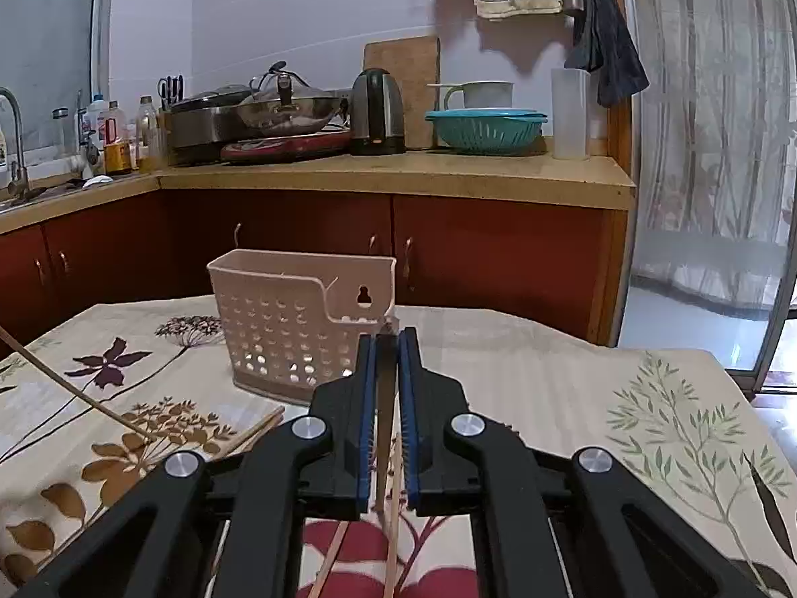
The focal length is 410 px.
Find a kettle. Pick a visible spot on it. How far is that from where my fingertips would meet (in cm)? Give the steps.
Where the fingertips would meet: pixel (388, 357), depth ~ 12.9 cm
Kettle: pixel (376, 92), depth ~ 98.1 cm
Ahead = object depth - fingertip depth = 98.1 - 12.9 = 85.2 cm
Right of the fingertips ~ -2.4 cm
Down from the fingertips ~ -41.3 cm
Total distance = sqrt(ahead**2 + right**2 + down**2) = sqrt(85.2**2 + (-2.4)**2 + (-41.3)**2) = 94.7 cm
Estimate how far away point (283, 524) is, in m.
0.049
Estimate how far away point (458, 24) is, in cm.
110.4
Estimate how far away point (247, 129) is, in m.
1.125
